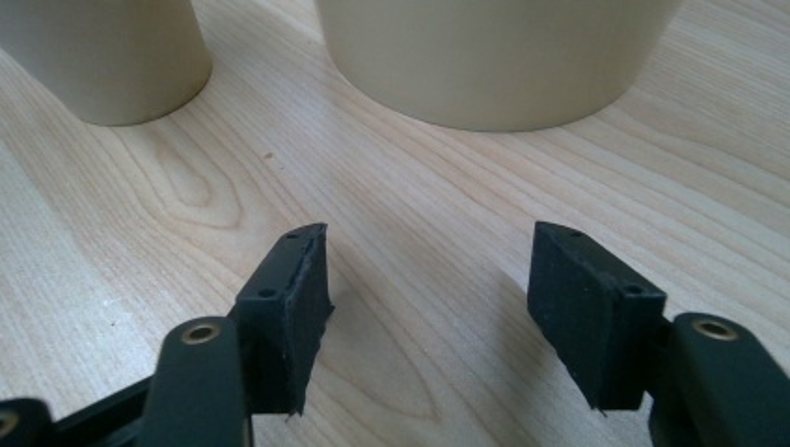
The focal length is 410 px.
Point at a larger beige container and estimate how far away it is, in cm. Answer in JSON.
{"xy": [476, 64], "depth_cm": 11.8}
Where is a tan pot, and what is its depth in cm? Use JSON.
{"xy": [114, 51], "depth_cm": 12.0}
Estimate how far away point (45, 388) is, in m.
0.10
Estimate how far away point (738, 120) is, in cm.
14.2
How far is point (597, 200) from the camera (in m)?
0.12
